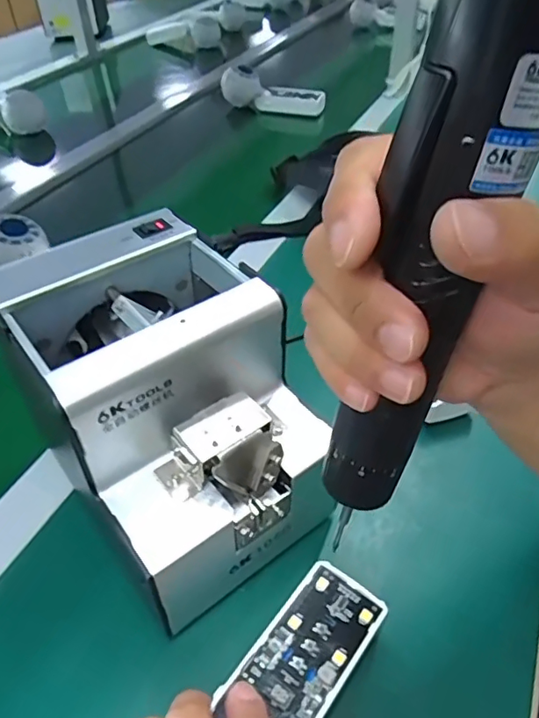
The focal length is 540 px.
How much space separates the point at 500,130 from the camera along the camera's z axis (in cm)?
13.7

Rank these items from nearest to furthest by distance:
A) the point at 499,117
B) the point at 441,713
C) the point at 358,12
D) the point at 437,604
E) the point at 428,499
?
the point at 499,117
the point at 441,713
the point at 437,604
the point at 428,499
the point at 358,12

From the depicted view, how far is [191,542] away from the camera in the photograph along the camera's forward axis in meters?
0.26

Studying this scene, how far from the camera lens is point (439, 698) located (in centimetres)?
27.2

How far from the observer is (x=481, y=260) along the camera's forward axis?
13.7cm

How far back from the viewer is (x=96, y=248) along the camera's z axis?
0.32 metres

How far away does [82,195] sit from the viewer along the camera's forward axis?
1.25m

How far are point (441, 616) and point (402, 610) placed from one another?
0.02 metres

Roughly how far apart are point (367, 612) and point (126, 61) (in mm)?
1246

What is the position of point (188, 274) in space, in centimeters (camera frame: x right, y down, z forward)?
(-5.2, -5.4, 34.2)

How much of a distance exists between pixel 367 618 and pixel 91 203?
1.20 meters

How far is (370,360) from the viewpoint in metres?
0.18

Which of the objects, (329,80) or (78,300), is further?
(329,80)

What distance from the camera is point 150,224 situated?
0.33 meters

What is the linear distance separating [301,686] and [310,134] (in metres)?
0.80

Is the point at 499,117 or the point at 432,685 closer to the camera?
the point at 499,117

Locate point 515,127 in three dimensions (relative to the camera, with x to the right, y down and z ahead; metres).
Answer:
(0.063, -0.059, 0.138)

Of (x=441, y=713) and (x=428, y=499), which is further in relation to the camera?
(x=428, y=499)

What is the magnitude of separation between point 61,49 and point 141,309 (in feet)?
3.59

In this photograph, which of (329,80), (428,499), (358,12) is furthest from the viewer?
(329,80)

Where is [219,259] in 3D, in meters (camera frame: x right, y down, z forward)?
(-0.029, -0.058, 0.313)

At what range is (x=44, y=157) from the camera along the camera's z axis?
0.83m

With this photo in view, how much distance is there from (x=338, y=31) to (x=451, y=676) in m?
1.30
